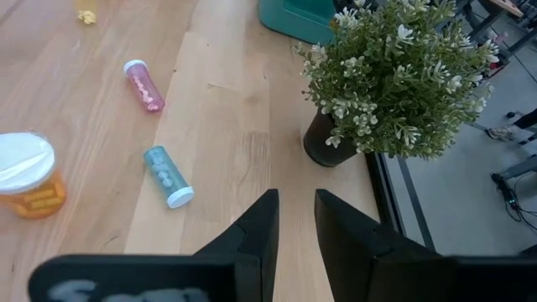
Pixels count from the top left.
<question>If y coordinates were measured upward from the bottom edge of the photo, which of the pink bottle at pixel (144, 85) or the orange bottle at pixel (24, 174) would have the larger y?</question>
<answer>the pink bottle</answer>
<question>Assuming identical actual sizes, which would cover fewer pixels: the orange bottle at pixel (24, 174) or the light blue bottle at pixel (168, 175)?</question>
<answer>the light blue bottle</answer>
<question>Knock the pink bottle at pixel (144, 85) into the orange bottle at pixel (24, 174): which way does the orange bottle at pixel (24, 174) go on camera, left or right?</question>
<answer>left</answer>
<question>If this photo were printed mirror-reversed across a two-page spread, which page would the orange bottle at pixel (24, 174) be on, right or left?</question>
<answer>right</answer>
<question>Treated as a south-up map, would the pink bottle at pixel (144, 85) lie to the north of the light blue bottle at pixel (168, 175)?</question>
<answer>no</answer>
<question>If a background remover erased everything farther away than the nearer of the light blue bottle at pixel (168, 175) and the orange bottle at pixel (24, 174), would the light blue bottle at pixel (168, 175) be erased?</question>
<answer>yes</answer>
